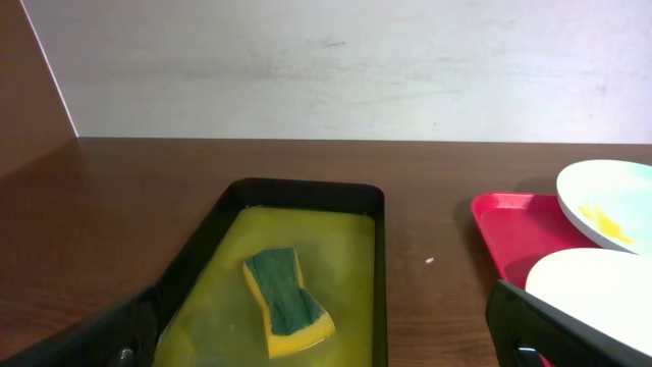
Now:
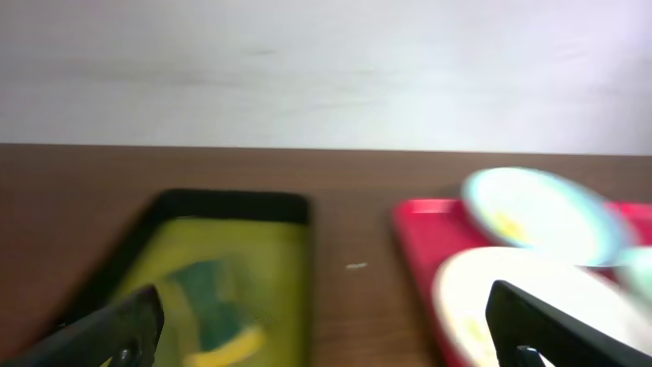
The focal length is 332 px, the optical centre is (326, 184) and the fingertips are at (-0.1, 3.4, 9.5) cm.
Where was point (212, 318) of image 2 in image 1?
[286, 303]
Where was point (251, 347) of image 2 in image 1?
[324, 332]
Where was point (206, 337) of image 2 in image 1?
[279, 322]
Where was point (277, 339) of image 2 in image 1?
[350, 328]
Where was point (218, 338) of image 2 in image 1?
[292, 323]
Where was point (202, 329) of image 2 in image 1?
[272, 313]
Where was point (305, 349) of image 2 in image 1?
[377, 340]
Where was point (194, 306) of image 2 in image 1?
[263, 291]
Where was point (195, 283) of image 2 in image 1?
[267, 269]
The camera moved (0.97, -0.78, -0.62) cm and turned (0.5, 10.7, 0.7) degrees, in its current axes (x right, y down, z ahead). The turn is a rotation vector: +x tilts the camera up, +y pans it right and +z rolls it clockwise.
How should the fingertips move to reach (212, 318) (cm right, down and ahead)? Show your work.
Match in image 1: (286, 303)
Lens distortion: small
Corrected for the turn = (286, 303) rotated by (-0.5, -10.7, -0.7) degrees = (222, 312)
Parallax in x = 222 − 212 = 10 px
Pixels from centre = 222 − 326 = -104 px
Depth = (focal length × move right − pixels from centre × move ahead) ÷ parallax = (332 × 0.97 − (-104) × (-0.62)) ÷ 10 = (322.04 − 64.48) ÷ 10 = 257.56 ÷ 10 = 25.8 cm
Right of the camera = (x − centre x) × depth ÷ focal length = (212 − 326) × 25.8 ÷ 332 = -8.9 cm
Down from the camera = (y − centre y) × depth ÷ focal length = (318 − 184) × 25.8 ÷ 332 = 10.4 cm
Offset = (right, down, depth) − fingertips = (-8.9, 10.4, 25.8) − (-0.1, 3.4, 9.5) = (-8.8, 7.0, 16.3) cm
Between the fingers? no
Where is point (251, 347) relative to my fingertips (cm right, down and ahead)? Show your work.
Match in image 1: (324, 332)
Lens distortion: small, but the point shifts too little to triangulate reliably
Depth by eye ≈ 25.6 cm
Right of the camera ≈ -5.9 cm
Down from the camera ≈ 12.7 cm
Offset = (right, down, depth) − fingertips = (-5.9, 12.7, 25.6) − (-0.1, 3.4, 9.5) = (-5.8, 9.3, 16.1) cm
Between the fingers? no
